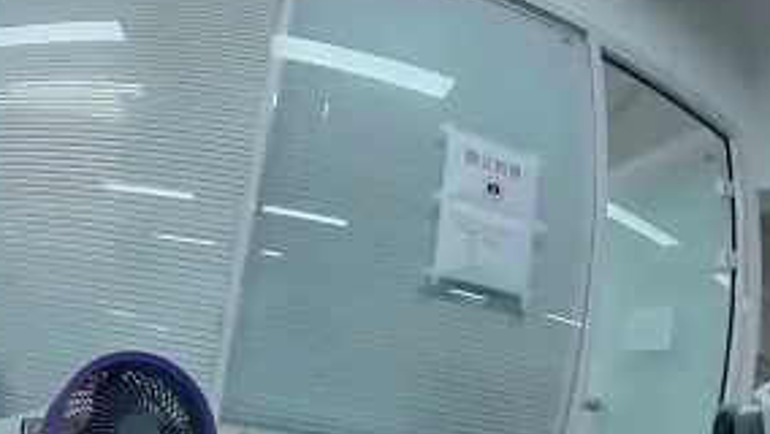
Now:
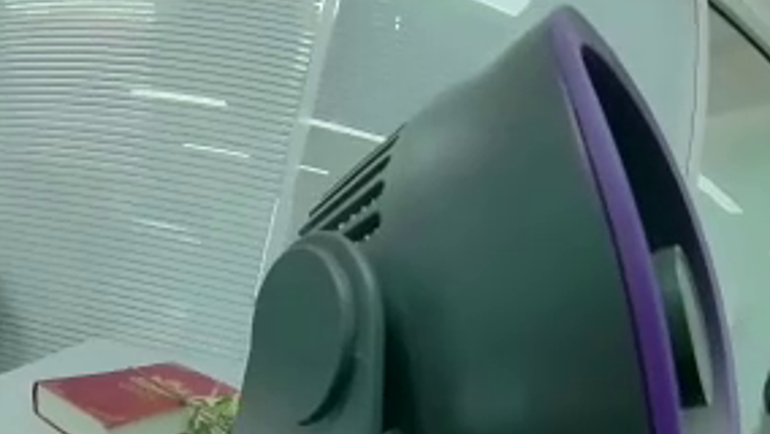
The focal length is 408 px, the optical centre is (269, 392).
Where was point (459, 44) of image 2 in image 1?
[388, 127]
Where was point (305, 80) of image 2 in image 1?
[250, 170]
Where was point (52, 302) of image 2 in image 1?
[34, 370]
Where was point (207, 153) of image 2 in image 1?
[170, 237]
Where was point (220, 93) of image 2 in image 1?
[179, 185]
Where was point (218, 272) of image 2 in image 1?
[182, 339]
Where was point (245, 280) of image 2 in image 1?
[207, 356]
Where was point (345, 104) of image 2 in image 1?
[287, 189]
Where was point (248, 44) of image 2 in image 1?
[202, 144]
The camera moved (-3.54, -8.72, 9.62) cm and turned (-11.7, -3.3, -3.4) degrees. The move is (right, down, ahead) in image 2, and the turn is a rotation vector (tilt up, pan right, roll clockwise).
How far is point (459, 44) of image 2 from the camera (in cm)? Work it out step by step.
Match in image 1: (388, 127)
Lens distortion: too large to triangulate
Estimated depth: about 76.7 cm
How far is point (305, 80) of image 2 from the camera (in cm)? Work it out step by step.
Match in image 1: (250, 170)
Lens distortion: too large to triangulate
Estimated depth: about 81.1 cm
